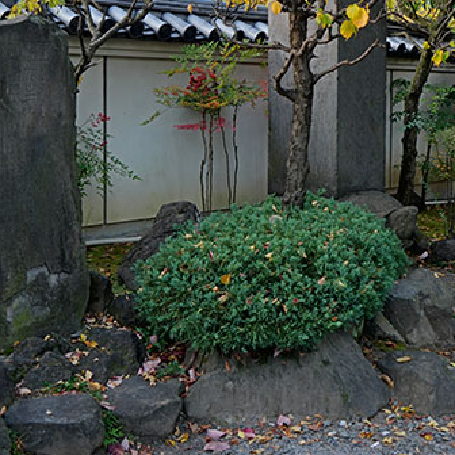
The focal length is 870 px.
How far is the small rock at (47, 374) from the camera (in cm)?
418.7
